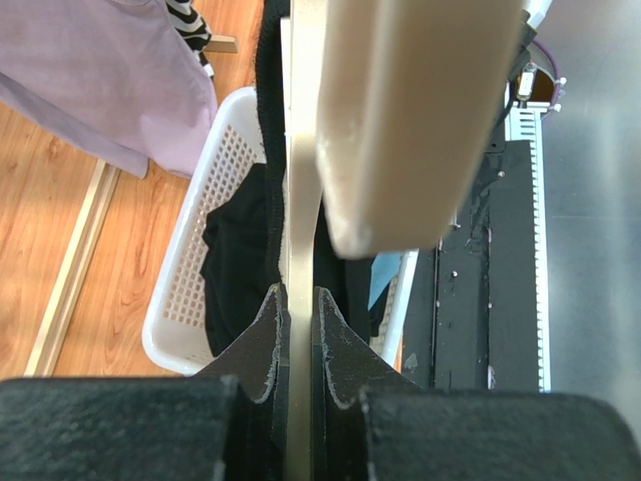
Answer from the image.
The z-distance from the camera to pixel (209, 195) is 52.4 centimetres.
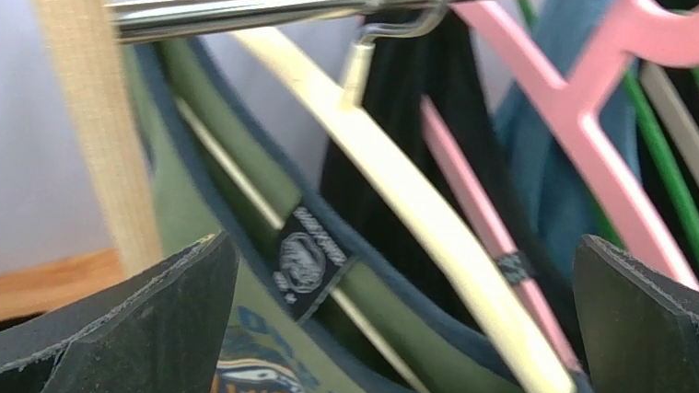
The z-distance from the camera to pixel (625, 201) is 20.7 centimetres.
